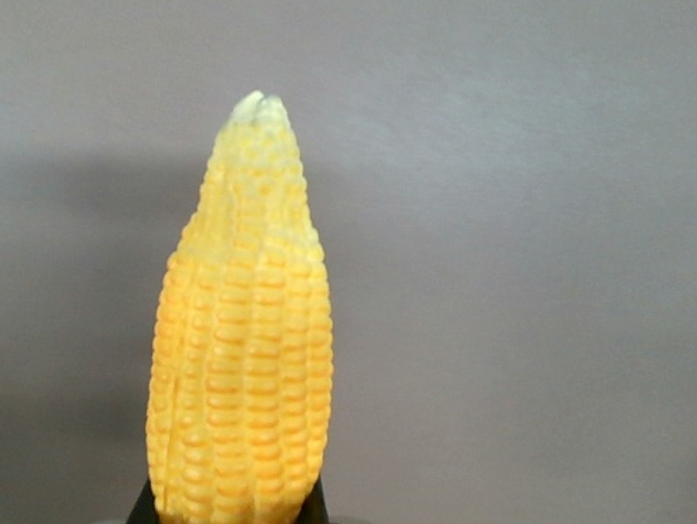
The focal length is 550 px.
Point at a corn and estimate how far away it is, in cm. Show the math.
Location: (242, 349)
Endpoints: (153, 356), (332, 368)
Span in pixels = √((332 - 153)² + (368 - 356)²) = 179 px
True span ≈ 4.1 cm
Depth = focal length · true span / span in pixels = 550 · 4.1 / 179 = 12.6 cm
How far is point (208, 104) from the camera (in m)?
0.33
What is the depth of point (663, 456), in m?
0.35
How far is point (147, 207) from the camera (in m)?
0.35
